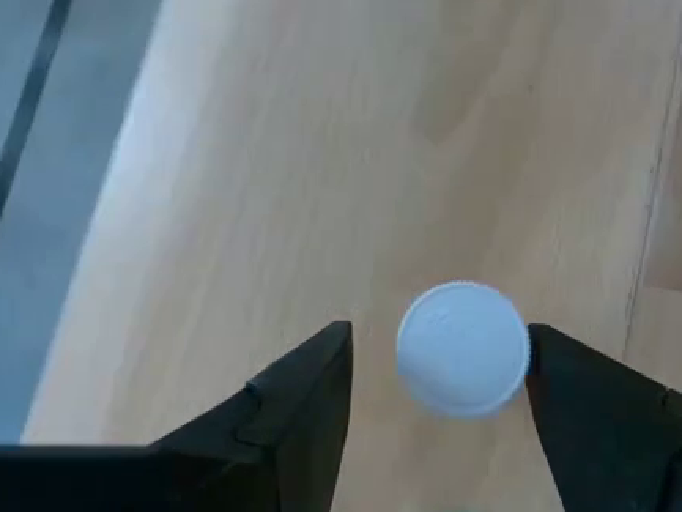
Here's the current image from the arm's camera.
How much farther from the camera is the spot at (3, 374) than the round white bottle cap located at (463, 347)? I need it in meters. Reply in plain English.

The depth of the spot at (3, 374) exceeds that of the round white bottle cap located at (463, 347) by 1.371 metres.

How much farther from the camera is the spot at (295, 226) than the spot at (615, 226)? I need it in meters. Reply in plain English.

The depth of the spot at (295, 226) exceeds that of the spot at (615, 226) by 0.035 metres.

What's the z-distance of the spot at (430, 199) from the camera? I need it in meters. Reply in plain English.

The spot at (430, 199) appears at a camera distance of 0.168 metres.

